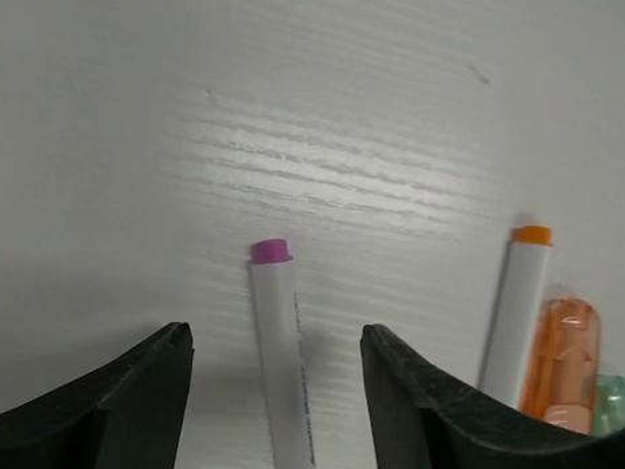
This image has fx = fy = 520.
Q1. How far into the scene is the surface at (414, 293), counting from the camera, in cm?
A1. 17.7 centimetres

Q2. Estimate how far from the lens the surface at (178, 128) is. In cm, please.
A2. 15.8 centimetres

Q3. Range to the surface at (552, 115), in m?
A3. 0.194 metres

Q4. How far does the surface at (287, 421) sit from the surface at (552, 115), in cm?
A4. 14.2 centimetres

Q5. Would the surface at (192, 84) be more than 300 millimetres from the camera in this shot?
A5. nope

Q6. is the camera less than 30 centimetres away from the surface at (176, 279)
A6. yep

